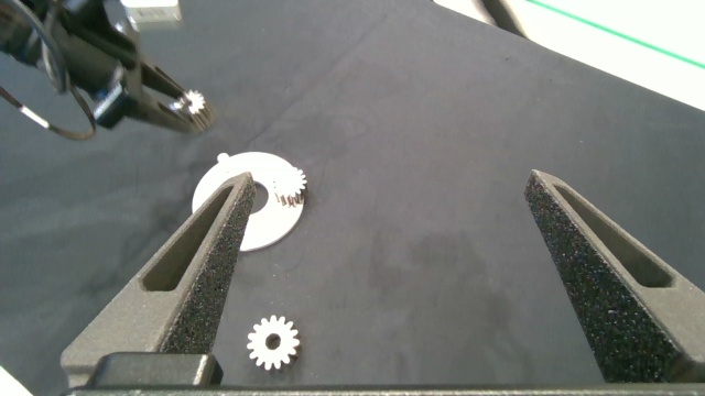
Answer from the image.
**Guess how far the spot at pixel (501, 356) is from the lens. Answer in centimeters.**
The camera is 38.0 cm from the spot at pixel (501, 356).

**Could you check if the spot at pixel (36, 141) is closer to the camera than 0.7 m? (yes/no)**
Yes

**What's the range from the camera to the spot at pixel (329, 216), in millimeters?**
Somewhere near 451 mm.

